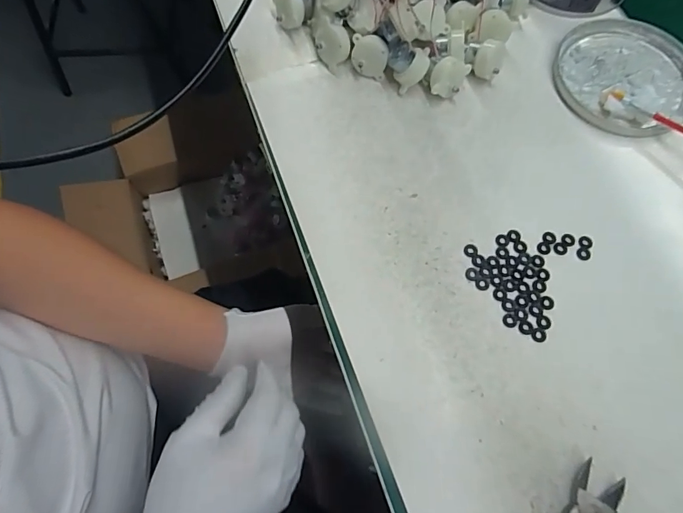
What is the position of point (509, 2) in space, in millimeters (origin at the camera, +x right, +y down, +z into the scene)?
(160, -241, 400)

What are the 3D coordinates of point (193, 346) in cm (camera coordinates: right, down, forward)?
(-13.5, 8.3, 39.5)

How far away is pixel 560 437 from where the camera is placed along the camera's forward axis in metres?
0.277

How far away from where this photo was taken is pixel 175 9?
1256mm

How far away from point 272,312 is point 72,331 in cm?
16.8

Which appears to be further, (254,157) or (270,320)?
(254,157)

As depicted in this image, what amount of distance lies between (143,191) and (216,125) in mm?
242

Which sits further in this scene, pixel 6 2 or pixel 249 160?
pixel 6 2

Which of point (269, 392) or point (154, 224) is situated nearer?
point (269, 392)

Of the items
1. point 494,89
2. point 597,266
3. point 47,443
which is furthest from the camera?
point 494,89

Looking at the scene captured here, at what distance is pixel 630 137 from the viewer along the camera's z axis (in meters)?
0.366

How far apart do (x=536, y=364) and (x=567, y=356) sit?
2.4 cm

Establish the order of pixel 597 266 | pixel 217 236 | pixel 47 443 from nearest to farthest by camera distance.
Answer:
pixel 47 443 → pixel 597 266 → pixel 217 236

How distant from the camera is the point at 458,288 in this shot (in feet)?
1.052

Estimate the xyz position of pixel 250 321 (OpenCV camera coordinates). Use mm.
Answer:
(-85, 61, 404)

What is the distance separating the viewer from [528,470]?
0.272 m

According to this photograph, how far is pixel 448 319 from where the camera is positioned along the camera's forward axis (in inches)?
12.28

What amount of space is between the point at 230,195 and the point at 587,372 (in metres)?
0.895

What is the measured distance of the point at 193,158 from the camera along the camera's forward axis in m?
1.094

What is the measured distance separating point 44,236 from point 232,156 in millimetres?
760

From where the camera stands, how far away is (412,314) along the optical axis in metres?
0.313

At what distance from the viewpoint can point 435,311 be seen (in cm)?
31.4

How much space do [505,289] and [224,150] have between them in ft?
3.037
